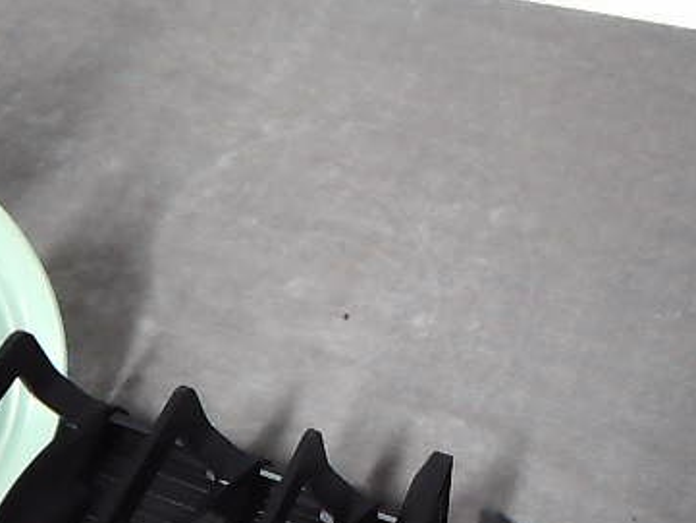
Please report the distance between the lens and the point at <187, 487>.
roughly 37.7 cm
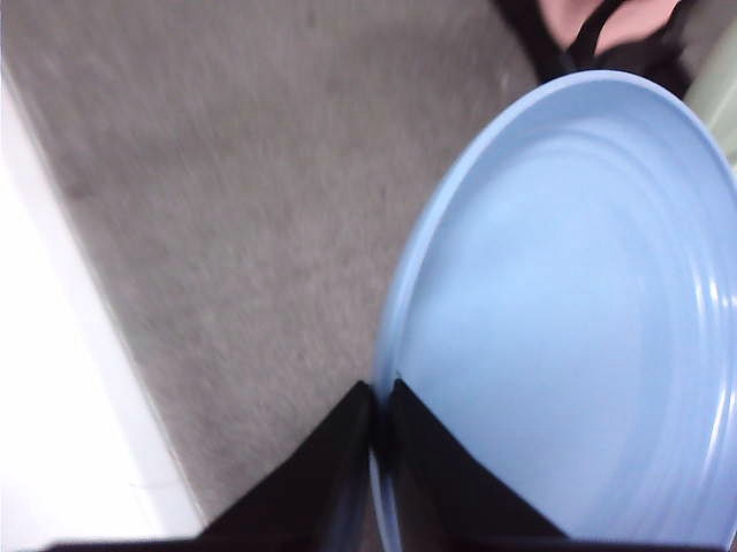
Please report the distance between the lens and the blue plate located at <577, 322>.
roughly 18.3 cm
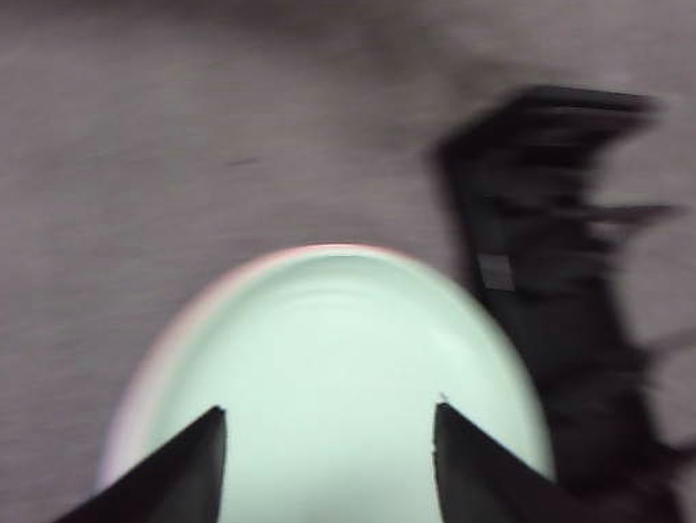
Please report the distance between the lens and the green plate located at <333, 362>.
roughly 29.2 cm
